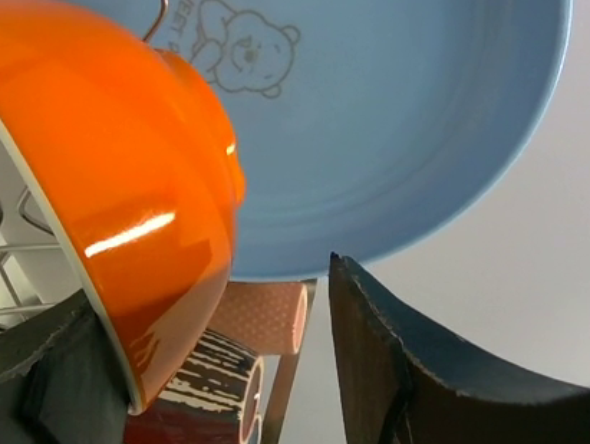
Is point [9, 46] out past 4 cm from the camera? yes
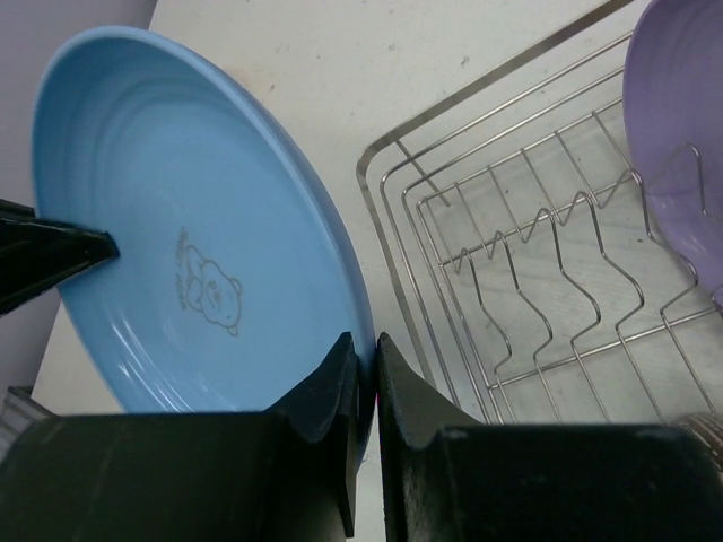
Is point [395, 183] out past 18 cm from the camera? yes
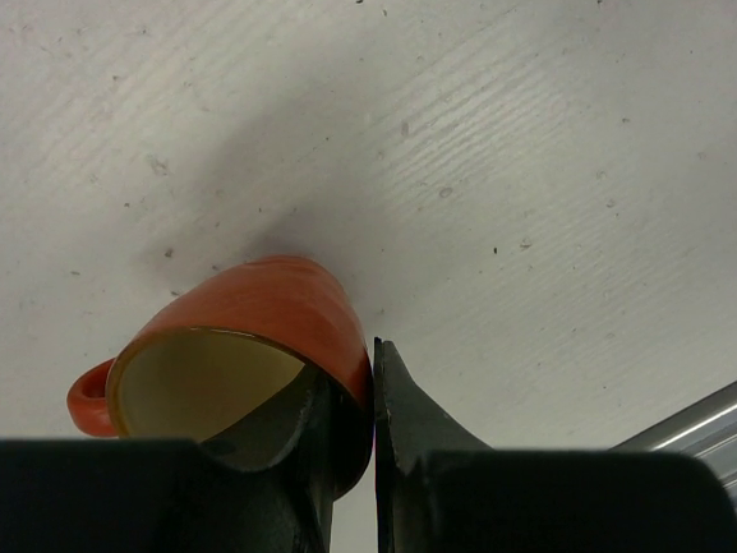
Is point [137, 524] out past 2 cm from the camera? yes
